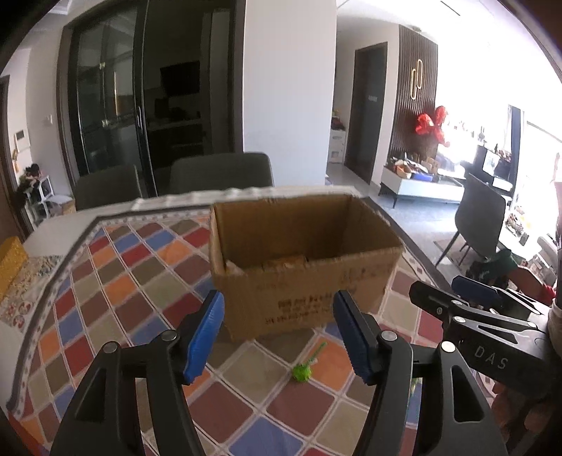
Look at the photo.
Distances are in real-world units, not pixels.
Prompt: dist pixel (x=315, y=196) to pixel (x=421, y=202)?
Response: 2.85 metres.

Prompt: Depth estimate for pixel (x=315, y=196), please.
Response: 0.34 metres.

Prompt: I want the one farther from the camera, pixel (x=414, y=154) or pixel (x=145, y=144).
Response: Pixel (x=414, y=154).

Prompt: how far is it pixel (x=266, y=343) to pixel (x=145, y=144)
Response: 1.59 metres.

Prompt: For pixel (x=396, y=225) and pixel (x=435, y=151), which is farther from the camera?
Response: Pixel (x=435, y=151).

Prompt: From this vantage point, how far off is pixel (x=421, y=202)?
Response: 2.43 metres.

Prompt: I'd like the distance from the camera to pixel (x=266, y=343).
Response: 0.29 metres.

